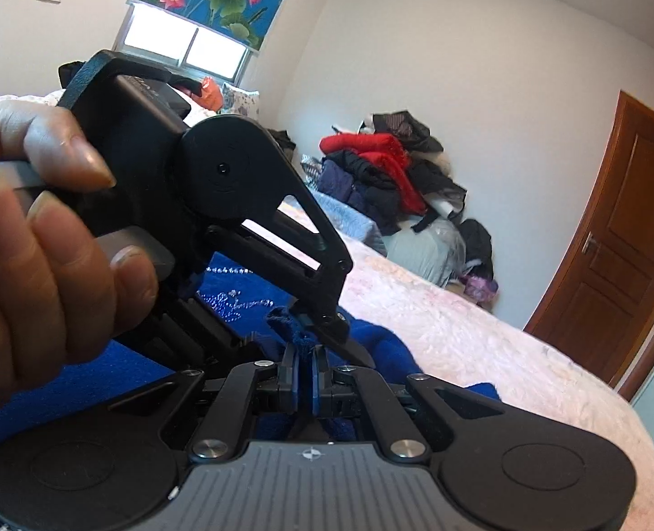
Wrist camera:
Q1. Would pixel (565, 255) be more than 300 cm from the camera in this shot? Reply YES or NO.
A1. NO

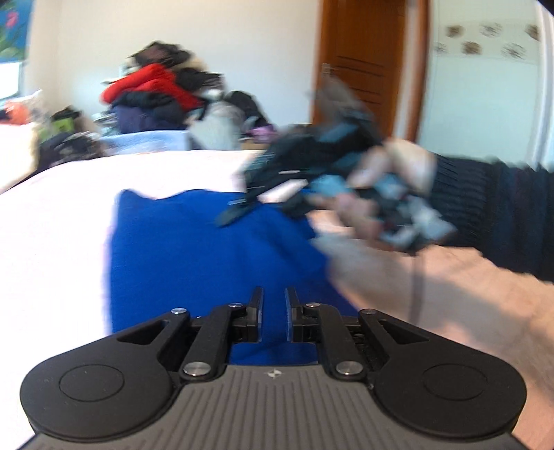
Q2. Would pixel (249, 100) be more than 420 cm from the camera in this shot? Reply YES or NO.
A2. NO

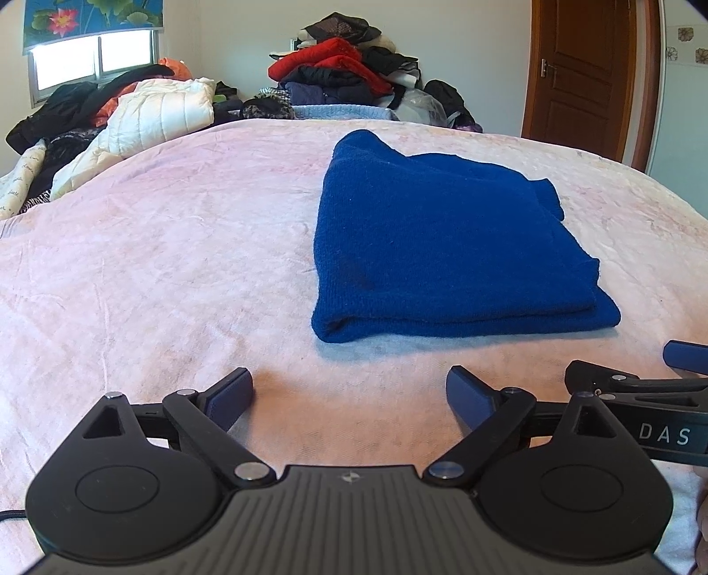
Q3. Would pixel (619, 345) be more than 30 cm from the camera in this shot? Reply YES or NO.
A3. NO

